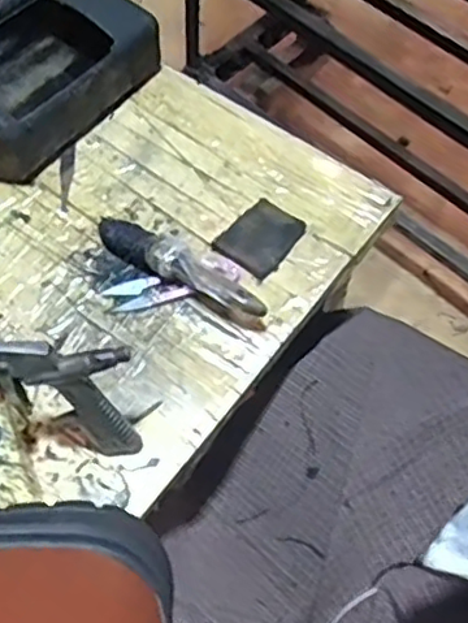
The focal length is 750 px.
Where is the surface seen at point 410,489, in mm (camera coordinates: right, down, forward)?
(120, 121, 530)

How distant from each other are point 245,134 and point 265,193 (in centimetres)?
6.4

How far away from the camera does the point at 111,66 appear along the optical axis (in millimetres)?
603

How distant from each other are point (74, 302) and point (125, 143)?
0.157 m

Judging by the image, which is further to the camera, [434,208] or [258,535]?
[434,208]

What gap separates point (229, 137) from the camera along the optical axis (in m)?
0.630

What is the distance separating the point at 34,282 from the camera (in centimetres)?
55.9

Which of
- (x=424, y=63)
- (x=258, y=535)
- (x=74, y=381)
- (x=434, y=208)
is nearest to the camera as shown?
(x=74, y=381)

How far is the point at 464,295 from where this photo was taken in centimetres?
115.5

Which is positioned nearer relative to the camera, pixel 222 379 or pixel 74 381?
pixel 74 381

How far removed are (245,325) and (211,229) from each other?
0.291 feet

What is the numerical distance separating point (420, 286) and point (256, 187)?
613 mm

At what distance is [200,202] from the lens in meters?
0.599

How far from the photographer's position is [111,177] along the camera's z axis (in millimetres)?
609

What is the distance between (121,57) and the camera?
23.99 inches

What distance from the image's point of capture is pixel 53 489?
0.489m

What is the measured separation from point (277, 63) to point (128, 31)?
0.672 m

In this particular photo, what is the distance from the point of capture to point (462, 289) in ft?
3.800

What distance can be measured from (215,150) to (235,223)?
0.085m

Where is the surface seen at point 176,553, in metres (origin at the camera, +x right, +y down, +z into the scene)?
(-0.044, 0.178, 0.565)

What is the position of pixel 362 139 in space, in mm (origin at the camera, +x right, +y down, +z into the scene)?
(204, -275, 1189)

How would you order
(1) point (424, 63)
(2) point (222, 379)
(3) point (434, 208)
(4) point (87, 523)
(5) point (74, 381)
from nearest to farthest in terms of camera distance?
1. (4) point (87, 523)
2. (5) point (74, 381)
3. (2) point (222, 379)
4. (3) point (434, 208)
5. (1) point (424, 63)

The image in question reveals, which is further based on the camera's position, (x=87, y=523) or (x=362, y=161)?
(x=362, y=161)
